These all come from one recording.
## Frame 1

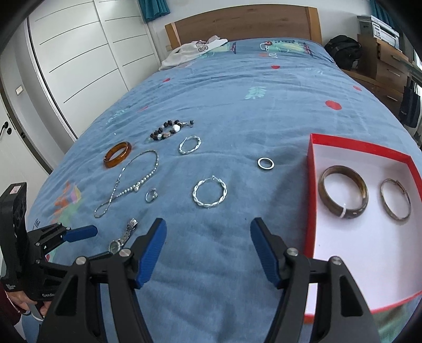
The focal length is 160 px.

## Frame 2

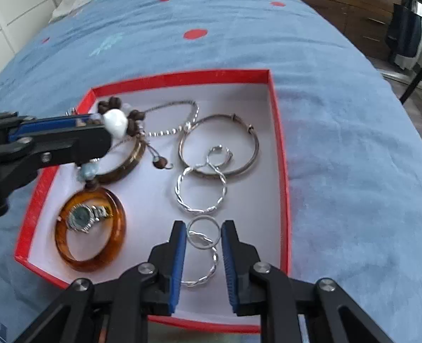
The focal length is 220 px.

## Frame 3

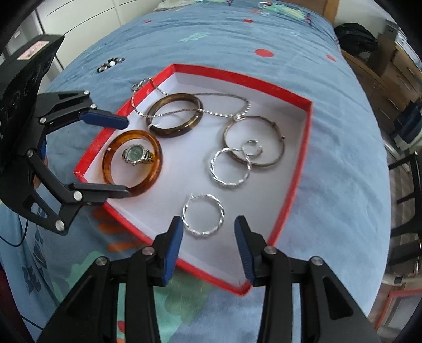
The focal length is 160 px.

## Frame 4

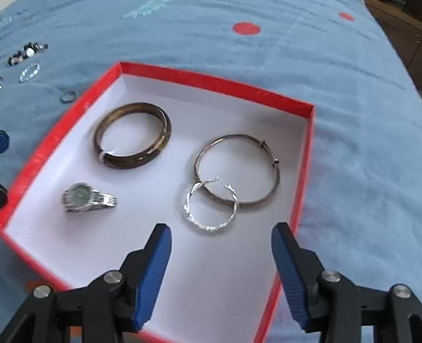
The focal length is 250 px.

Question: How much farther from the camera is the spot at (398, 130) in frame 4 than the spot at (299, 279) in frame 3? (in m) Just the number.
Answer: 0.177

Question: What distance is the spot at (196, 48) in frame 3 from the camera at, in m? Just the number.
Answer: 0.276

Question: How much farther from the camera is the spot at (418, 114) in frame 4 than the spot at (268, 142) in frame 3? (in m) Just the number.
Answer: 0.101

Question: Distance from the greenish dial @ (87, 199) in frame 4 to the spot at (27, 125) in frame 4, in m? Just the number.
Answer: 0.144

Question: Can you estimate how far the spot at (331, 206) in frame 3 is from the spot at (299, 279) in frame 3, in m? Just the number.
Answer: 0.110

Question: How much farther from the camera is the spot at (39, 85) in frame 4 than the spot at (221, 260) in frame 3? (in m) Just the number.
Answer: 0.137

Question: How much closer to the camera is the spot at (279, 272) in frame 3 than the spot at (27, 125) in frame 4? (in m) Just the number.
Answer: 0.167

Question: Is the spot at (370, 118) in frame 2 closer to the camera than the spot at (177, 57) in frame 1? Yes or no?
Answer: yes

